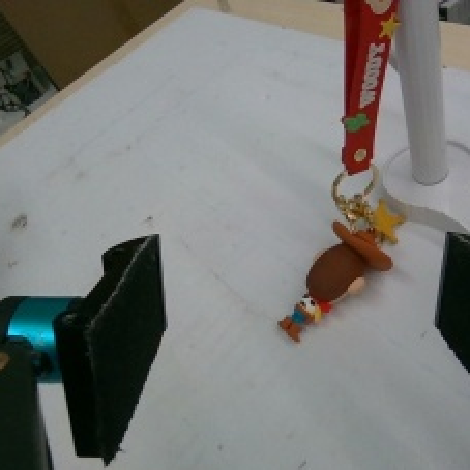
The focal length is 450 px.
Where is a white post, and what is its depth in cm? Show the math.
Location: (417, 36)
Endpoints: (402, 92), (442, 90)
Apparent size = sqrt((442 - 402)^2 + (92 - 90)^2) = 40 px
Physical size: about 1.9 cm
Distance = focal length * physical size / apparent size = 450 * 1.9 / 40 = 21.4 cm
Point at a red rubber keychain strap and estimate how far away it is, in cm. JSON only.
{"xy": [371, 42], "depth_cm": 18.8}
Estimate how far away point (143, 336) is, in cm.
8.8
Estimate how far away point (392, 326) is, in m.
0.237
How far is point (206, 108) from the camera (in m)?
0.431
